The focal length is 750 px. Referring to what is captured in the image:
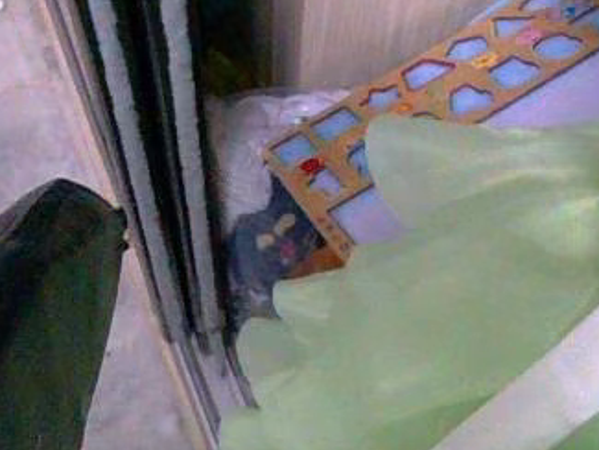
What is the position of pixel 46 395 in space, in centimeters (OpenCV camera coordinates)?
(-2.6, 1.7, 7.7)

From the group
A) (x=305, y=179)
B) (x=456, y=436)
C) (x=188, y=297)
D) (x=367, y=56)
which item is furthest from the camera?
(x=188, y=297)

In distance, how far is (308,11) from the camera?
497mm

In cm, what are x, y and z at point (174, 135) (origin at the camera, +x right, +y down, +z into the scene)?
(-7.4, -5.3, 44.3)

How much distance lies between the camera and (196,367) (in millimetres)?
719

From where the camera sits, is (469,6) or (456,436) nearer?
(456,436)

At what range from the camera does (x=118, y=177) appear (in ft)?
1.708

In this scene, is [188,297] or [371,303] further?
[188,297]

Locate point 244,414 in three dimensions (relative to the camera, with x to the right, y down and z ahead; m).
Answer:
(-0.032, 0.110, 0.442)

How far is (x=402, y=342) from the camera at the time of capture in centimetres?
24.1

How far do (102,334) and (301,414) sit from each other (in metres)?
0.175

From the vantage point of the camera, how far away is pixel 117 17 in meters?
0.382

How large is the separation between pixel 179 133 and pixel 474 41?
229mm

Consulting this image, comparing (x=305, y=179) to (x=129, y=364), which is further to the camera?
(x=129, y=364)

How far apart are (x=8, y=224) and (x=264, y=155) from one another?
449 millimetres

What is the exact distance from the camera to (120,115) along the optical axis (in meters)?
0.444

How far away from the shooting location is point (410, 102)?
0.506 m

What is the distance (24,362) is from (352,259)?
19.9 cm

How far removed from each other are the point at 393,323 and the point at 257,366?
22.3 cm

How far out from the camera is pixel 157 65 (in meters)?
0.397

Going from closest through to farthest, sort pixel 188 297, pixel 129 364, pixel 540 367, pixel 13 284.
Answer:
pixel 13 284 < pixel 540 367 < pixel 188 297 < pixel 129 364

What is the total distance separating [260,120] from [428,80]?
12.2 centimetres

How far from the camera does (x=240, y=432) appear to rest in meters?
0.429
